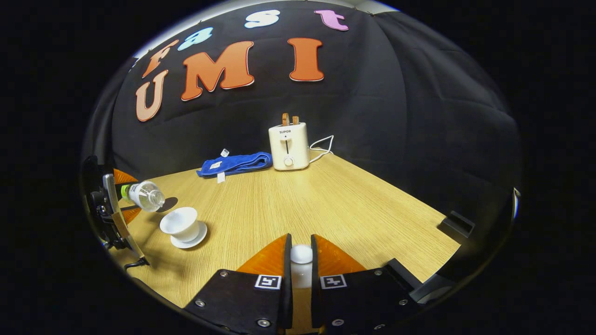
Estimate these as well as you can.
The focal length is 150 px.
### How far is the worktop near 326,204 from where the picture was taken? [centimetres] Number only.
30.7

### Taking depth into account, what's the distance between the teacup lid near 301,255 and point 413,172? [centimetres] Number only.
82.5

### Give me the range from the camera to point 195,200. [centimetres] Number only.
36.4

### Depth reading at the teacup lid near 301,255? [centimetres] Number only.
10.9

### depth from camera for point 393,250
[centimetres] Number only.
15.5

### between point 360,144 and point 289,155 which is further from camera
point 360,144

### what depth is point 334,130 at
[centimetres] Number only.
79.7

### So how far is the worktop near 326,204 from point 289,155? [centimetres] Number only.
26.6

